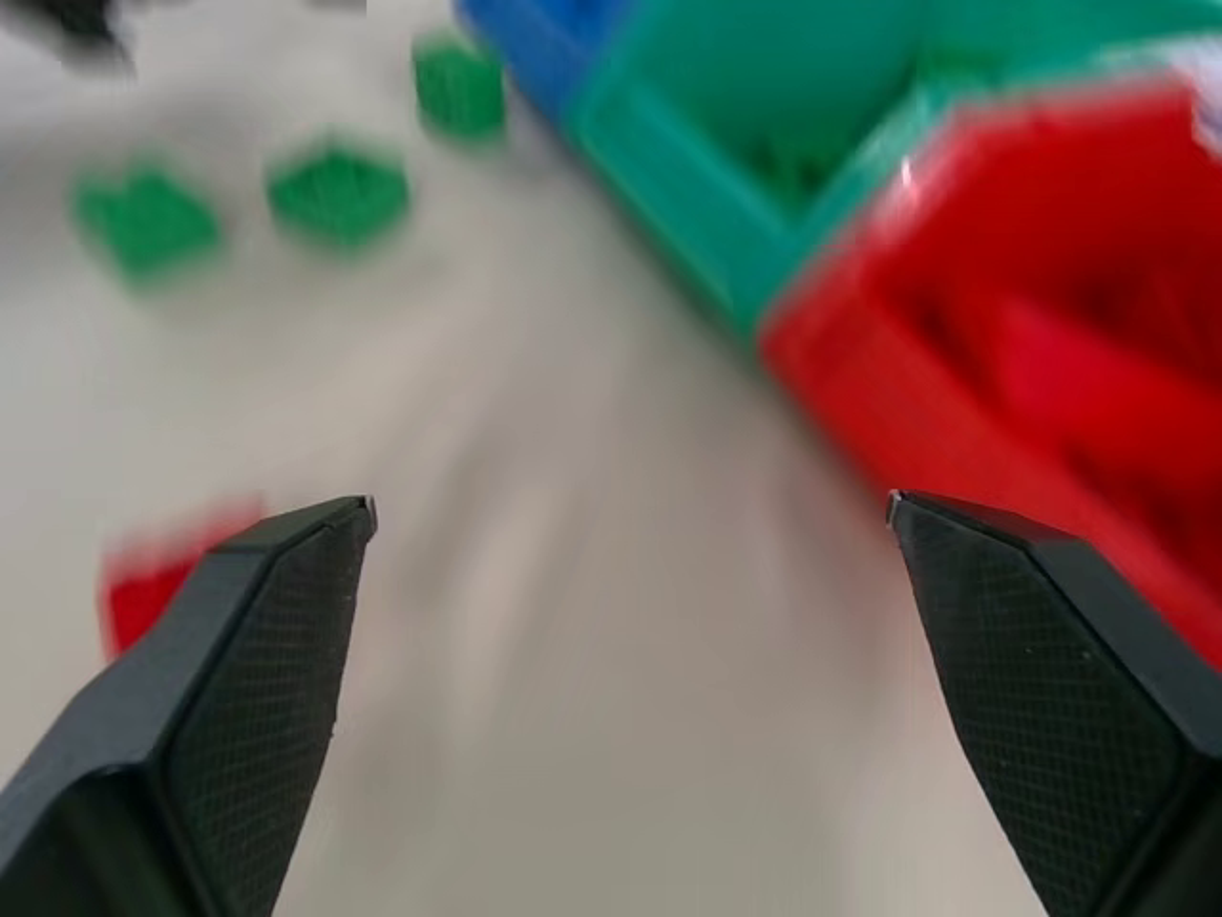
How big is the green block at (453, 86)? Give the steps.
True size ≈ 3.3 cm
Endpoints: (417, 90), (503, 82)
Apparent size = sqrt((503 - 417)^2 + (90 - 82)^2) = 86 px
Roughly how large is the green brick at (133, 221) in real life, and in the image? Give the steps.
True size ≈ 3.3 cm
Endpoints: (90, 242), (196, 192)
Apparent size = sqrt((196 - 90)^2 + (242 - 192)^2) = 117 px
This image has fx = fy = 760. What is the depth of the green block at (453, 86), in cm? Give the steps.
Distance = focal length * true size / apparent size = 760 * 3.3 / 86 = 29.2 cm
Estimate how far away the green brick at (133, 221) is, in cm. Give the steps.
Distance = focal length * true size / apparent size = 760 * 3.3 / 117 = 21.4 cm
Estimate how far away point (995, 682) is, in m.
0.078
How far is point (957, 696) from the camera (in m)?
0.086
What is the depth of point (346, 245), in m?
0.242
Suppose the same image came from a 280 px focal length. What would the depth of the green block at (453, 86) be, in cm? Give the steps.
Distance = focal length * true size / apparent size = 280 * 3.3 / 86 = 10.7 cm
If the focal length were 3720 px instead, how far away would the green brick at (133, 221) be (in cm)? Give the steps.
Distance = focal length * true size / apparent size = 3720 * 3.3 / 117 = 104.9 cm
